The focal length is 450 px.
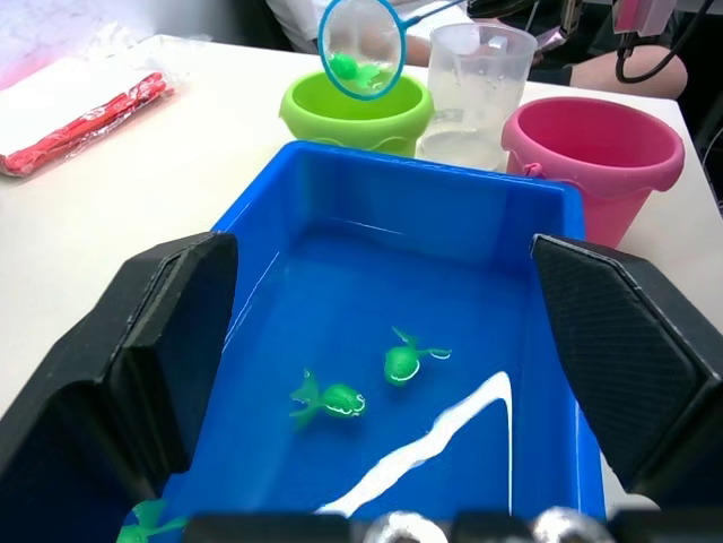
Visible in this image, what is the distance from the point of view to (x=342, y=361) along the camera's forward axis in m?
0.25

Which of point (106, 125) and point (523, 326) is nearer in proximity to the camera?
point (523, 326)

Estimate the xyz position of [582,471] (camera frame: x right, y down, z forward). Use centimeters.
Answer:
(7.5, 6.8, 14.3)

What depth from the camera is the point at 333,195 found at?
0.31m

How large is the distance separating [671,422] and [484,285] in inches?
9.51

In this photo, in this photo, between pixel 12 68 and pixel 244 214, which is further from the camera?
pixel 12 68

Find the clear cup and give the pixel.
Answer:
(480,93)

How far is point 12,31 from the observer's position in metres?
0.56

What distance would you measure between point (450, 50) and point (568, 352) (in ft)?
1.15

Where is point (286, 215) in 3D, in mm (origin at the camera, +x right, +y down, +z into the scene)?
(-50, -35, 305)

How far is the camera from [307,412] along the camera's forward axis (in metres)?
0.23

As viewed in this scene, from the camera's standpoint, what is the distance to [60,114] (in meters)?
0.48

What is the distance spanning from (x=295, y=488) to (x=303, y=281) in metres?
0.14

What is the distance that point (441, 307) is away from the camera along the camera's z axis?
0.28 metres

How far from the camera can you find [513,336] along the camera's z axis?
0.862 feet

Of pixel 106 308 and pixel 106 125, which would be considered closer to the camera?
pixel 106 308

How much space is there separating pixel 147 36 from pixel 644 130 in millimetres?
757

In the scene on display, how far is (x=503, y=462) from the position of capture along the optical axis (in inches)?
8.20
